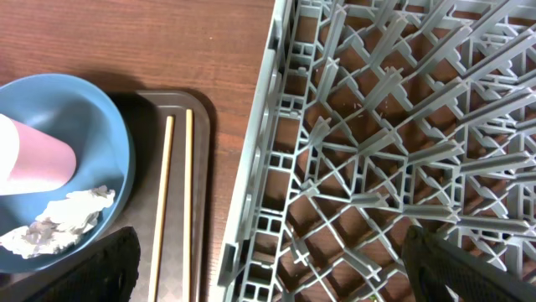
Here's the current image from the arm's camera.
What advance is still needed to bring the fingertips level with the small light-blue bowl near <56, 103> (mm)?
About 235 millimeters, forward only.
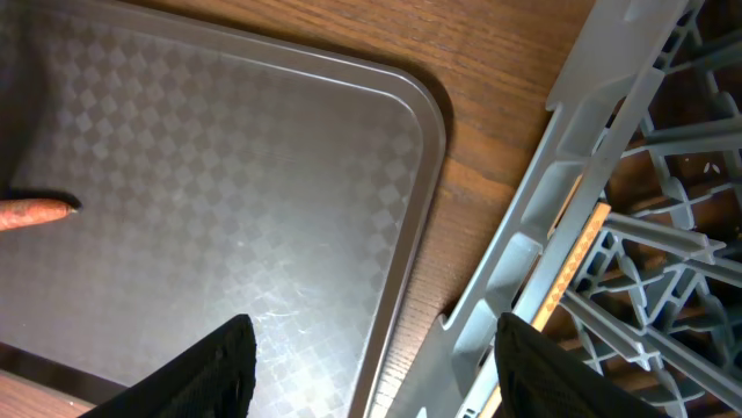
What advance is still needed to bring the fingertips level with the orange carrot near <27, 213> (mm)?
About 181 millimeters, forward only.
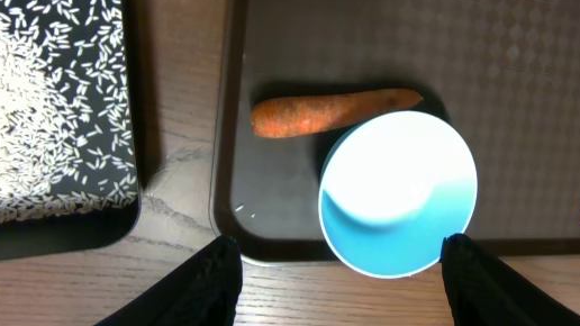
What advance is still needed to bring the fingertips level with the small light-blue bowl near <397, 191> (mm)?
About 179 millimeters, forward only.
